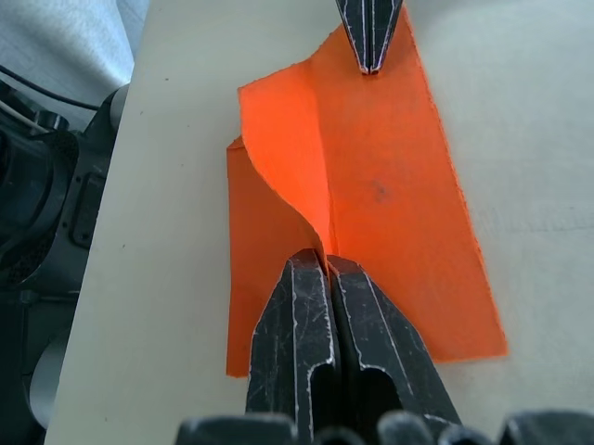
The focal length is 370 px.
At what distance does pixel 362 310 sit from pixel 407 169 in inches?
2.33

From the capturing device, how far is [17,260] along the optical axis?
0.863 feet

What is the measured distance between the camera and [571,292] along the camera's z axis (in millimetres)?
88

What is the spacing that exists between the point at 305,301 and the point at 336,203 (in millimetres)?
52

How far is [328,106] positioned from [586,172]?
0.263 feet

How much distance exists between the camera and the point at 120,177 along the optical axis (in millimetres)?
172

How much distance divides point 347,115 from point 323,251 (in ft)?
0.174

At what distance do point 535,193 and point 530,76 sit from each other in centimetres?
4.3

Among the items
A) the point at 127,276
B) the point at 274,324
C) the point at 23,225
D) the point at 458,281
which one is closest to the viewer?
the point at 274,324

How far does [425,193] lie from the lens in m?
0.109

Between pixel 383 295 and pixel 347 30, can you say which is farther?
pixel 347 30

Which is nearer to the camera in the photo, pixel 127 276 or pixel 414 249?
pixel 414 249

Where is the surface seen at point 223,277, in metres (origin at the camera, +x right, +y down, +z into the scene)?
(-0.026, 0.020, 0.128)

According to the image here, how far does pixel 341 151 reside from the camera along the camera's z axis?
122 mm

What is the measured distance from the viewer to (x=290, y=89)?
0.438 ft

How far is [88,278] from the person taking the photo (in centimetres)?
15.5

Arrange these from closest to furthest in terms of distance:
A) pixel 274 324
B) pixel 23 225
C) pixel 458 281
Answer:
pixel 274 324 → pixel 458 281 → pixel 23 225

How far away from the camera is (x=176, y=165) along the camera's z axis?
0.158 metres

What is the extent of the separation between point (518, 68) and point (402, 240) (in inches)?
2.84

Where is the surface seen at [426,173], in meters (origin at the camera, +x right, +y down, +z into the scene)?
(0.040, -0.014, 0.111)

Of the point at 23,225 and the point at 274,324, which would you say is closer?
the point at 274,324

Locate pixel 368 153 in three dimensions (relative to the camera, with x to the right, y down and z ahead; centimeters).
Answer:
(2.3, -2.2, 11.8)

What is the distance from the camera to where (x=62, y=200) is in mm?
270
